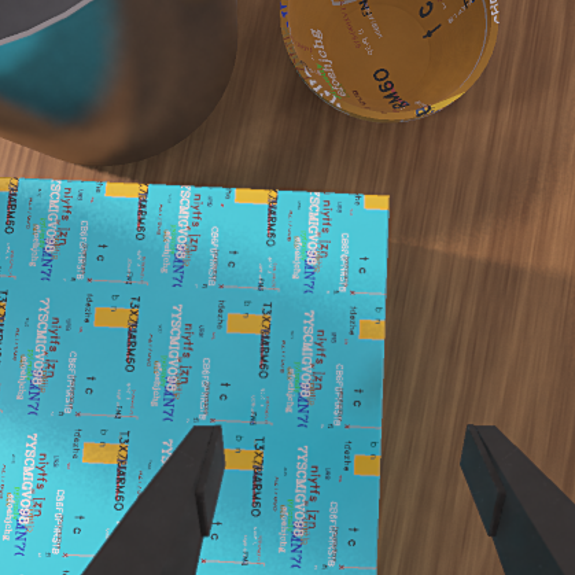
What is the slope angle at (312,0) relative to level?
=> 51 deg
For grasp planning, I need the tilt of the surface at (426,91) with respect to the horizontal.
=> 42 deg
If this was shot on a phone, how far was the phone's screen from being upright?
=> 84 deg
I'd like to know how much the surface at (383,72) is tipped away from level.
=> 0 deg
